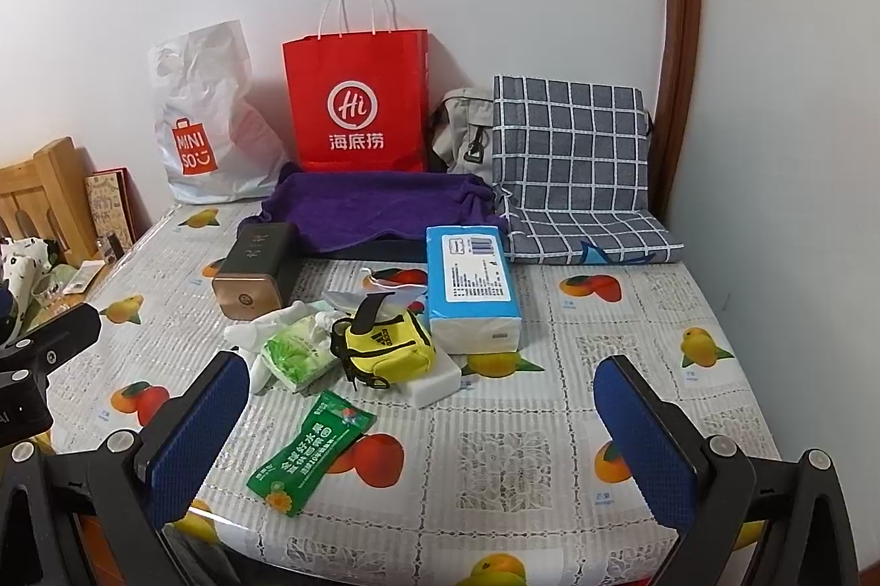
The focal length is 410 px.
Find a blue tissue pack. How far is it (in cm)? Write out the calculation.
Position in the image: (470, 283)
Endpoints: (427, 292), (513, 287)
Span in the image = √((513 - 427)² + (292 - 287)²) = 86 px
Physical span ≈ 8.7 cm
Depth = focal length × physical span / span in the image = 410 × 8.7 / 86 = 41.5 cm
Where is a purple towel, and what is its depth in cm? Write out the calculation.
Position in the image: (381, 200)
Endpoints: (261, 211), (495, 215)
Span in the image = √((495 - 261)² + (215 - 211)²) = 234 px
Physical span ≈ 35.9 cm
Depth = focal length × physical span / span in the image = 410 × 35.9 / 234 = 62.9 cm
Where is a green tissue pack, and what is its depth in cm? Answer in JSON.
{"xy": [299, 355], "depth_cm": 36.3}
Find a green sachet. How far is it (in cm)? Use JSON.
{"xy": [312, 441], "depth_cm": 31.7}
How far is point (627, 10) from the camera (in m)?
0.612
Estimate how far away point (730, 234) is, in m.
0.539
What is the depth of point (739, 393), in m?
0.318
